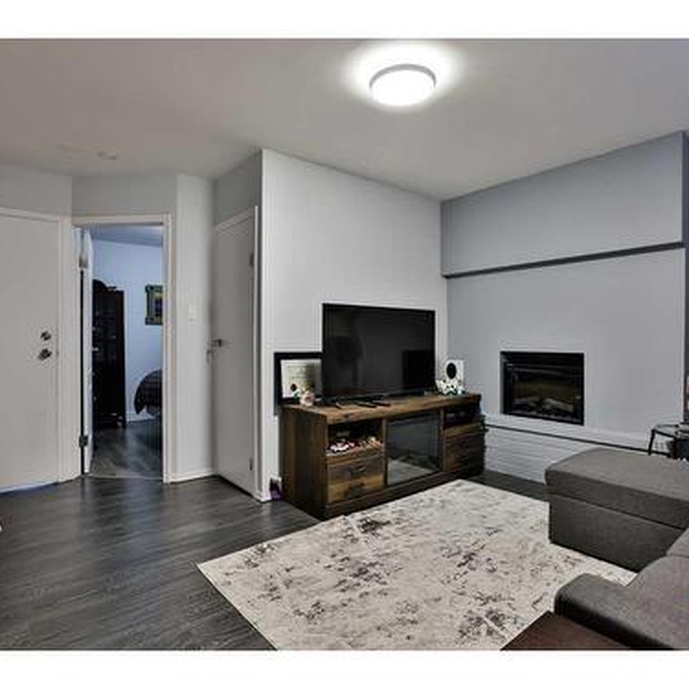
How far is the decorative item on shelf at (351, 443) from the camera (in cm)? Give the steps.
Opposite edges: (327, 451), (382, 443)
True span ~ 36.7 cm
Apparent span = sqrt((382 - 327)**2 + (451 - 443)**2) = 56 px
Focal length ~ 440 px
Depth = focal length * true span / apparent span = 440 * 36.7 / 56 = 288.4 cm
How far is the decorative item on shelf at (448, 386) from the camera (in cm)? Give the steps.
Opposite edges: (436, 386), (464, 386)
True span ~ 24.3 cm
Apparent span = 464 - 436 = 28 px
Depth = focal length * true span / apparent span = 440 * 24.3 / 28 = 381.9 cm
